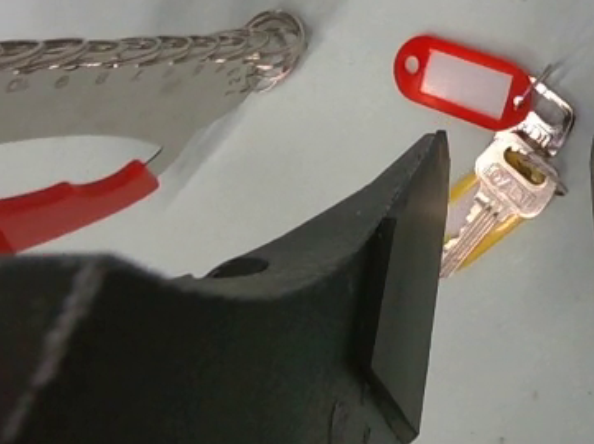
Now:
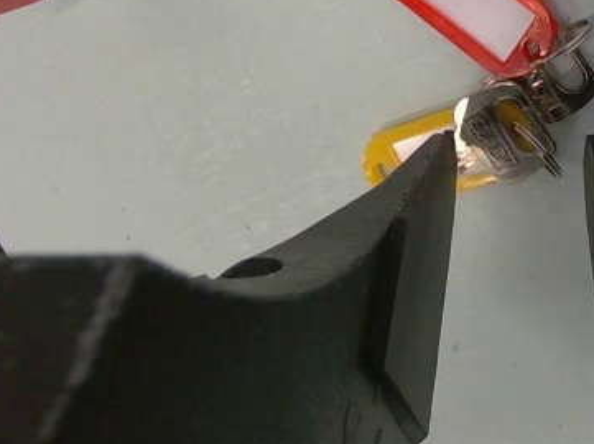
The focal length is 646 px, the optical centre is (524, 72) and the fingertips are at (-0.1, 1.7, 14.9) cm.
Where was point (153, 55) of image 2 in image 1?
[243, 213]
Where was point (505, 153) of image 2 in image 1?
[522, 192]
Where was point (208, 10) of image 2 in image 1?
[278, 162]
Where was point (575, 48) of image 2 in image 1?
[549, 90]
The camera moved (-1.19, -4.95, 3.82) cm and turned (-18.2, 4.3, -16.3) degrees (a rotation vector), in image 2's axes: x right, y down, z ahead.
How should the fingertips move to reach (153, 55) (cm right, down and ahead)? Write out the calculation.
In image 1: (243, 213)
Lens distortion: small
Corrected for the turn = (243, 213) rotated by (18.2, -4.3, 16.3) degrees = (183, -85)
Disparity in y = -85 - 55 = -140 px
Pixels from centre = -85 - 72 = -157 px
Depth = (focal length * move down - pixels from centre * move ahead) / disparity = (646 * (-4.95) - (-157) * 3.82) / (-140) = (-3197.7 - (-599.74)) / (-140) = -2597.96 / (-140) = 18.6 cm
Right of the camera = (x - centre x) * depth / focal length = (153 - 524) * 18.6 / 646 = -10.7 cm
Down from the camera = (y - centre y) * depth / focal length = (55 - 72) * 18.6 / 646 = -0.5 cm
Offset = (right, down, depth) - fingertips = (-10.7, -0.5, 18.6) - (-0.1, 1.7, 14.9) = (-10.6, -2.2, 3.7) cm
Between the fingers? no
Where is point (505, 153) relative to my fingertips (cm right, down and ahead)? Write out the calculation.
In image 1: (522, 192)
Lens distortion: small
Corrected for the turn = (522, 192) rotated by (18.2, -4.3, 16.3) degrees = (469, -25)
Disparity in y = -25 - 153 = -178 px
Pixels from centre = -25 - 72 = -97 px
Depth = (focal length * move down - pixels from centre * move ahead) / disparity = (646 * (-4.95) - (-97) * 3.82) / (-178) = (-3197.7 - (-370.54)) / (-178) = -2827.16 / (-178) = 15.9 cm
Right of the camera = (x - centre x) * depth / focal length = (505 - 524) * 15.9 / 646 = -0.5 cm
Down from the camera = (y - centre y) * depth / focal length = (153 - 72) * 15.9 / 646 = 2.0 cm
Offset = (right, down, depth) - fingertips = (-0.5, 2.0, 15.9) - (-0.1, 1.7, 14.9) = (-0.4, 0.3, 1.0) cm
Between the fingers? yes
